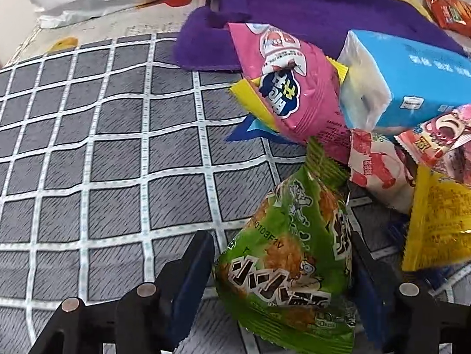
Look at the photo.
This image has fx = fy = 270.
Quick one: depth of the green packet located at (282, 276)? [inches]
Roughly 3.6 in.
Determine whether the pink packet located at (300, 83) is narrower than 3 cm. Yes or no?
No.
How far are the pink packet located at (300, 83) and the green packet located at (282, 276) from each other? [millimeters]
Roughly 103 mm.
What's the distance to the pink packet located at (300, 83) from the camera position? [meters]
Roughly 0.148 m.
